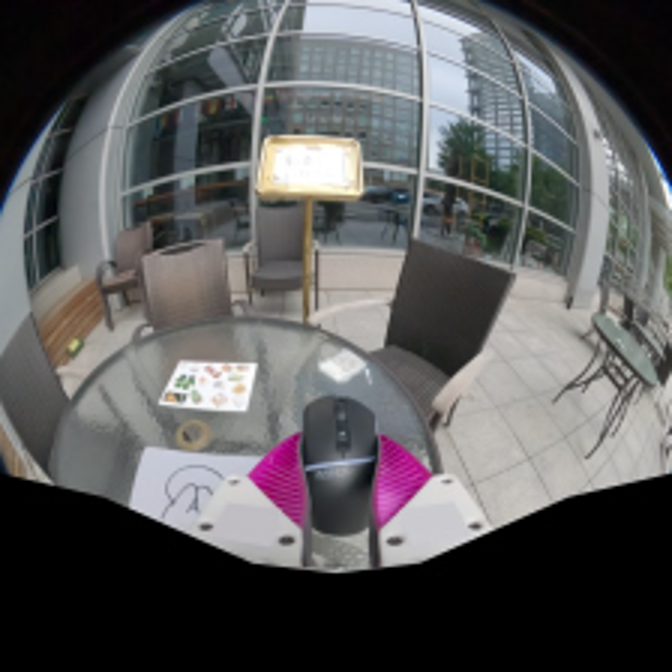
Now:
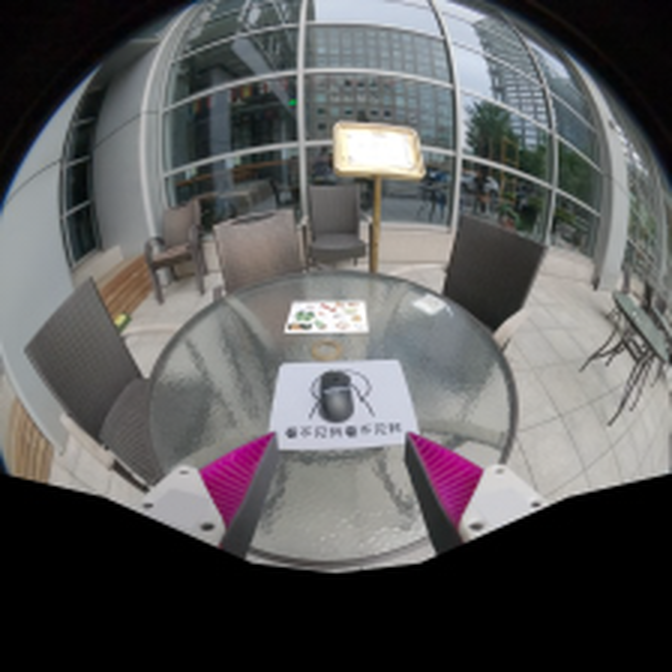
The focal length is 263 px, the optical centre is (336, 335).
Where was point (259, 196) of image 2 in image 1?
[214, 219]
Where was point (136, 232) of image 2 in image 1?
[92, 253]
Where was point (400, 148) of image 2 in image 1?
[337, 163]
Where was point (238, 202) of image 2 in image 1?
[194, 225]
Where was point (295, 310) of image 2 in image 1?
[178, 373]
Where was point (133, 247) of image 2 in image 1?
[89, 269]
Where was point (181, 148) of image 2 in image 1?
[143, 165]
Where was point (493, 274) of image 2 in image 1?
[446, 310]
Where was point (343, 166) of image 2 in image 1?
[264, 186]
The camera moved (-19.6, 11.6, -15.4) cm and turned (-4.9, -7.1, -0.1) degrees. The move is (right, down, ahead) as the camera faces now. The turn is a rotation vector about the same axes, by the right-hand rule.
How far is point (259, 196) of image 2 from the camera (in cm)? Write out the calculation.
Match in image 1: (214, 219)
Lens distortion: too large to triangulate
Estimated depth ≈ 280.0 cm
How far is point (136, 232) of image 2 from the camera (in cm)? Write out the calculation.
Match in image 1: (92, 253)
Lens distortion: too large to triangulate
Estimated depth ≈ 232.4 cm
